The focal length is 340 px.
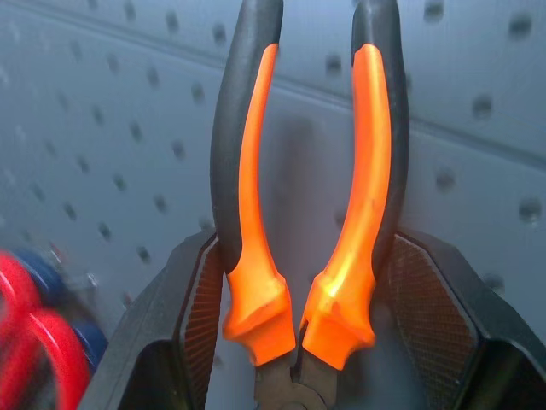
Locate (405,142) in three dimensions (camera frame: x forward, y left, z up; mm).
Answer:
(84, -34, 16)

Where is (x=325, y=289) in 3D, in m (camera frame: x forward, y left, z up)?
(0.083, -0.014, -0.021)

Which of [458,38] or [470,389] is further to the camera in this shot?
[458,38]

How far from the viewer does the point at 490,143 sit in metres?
0.100

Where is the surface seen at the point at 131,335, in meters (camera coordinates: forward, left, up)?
(0.061, 0.025, -0.024)

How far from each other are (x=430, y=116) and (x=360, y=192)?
0.136 feet

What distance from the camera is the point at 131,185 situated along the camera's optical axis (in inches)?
5.47

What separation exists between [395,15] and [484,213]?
6.3 centimetres

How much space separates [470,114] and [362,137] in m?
0.042

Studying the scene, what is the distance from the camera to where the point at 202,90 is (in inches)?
5.04

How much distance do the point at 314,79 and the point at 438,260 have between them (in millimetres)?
73

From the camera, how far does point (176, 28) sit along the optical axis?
0.434 feet

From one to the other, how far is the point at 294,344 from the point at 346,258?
25mm

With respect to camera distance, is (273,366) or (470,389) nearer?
(470,389)

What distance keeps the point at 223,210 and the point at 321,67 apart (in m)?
0.066

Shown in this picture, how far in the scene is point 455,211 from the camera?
0.103 m

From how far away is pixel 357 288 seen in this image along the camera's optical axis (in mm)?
82

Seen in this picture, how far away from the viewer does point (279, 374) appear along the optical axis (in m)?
0.083

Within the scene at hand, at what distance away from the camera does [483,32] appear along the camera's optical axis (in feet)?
0.326

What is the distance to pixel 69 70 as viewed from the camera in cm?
15.3

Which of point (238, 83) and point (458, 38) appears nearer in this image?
point (238, 83)
